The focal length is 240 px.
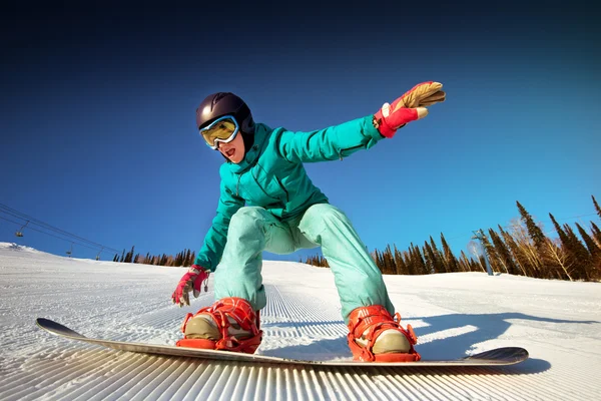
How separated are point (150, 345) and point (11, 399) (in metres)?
0.28

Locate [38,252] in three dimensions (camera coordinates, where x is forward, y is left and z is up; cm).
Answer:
(1628, 1768, -348)

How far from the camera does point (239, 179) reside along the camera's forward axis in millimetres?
1776

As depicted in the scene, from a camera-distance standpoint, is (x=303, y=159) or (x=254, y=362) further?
(x=303, y=159)

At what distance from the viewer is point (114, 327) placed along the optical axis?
138 cm

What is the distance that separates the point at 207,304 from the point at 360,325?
234 cm

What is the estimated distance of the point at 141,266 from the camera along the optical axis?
679 inches

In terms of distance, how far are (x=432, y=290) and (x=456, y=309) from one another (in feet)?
9.58

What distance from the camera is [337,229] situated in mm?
1362

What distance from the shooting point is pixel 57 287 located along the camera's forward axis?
290 cm

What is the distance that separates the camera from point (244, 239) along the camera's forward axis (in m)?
1.34

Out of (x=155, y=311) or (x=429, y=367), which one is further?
(x=155, y=311)

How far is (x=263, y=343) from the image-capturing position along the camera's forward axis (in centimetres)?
137

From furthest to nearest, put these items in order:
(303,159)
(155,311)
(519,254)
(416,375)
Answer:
(519,254) → (155,311) → (303,159) → (416,375)

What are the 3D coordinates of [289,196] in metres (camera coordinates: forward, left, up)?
(1.70, 0.07, 0.02)

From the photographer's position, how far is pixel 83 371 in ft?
2.43

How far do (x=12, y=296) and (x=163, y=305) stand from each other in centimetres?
116

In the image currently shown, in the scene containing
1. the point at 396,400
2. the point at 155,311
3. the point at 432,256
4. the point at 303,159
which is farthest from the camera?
the point at 432,256

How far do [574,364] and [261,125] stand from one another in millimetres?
2038

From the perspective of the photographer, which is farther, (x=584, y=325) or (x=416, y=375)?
(x=584, y=325)

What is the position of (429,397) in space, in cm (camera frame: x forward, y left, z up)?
(68, -36, -56)

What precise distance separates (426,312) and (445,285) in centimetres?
632

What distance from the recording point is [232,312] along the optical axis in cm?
104
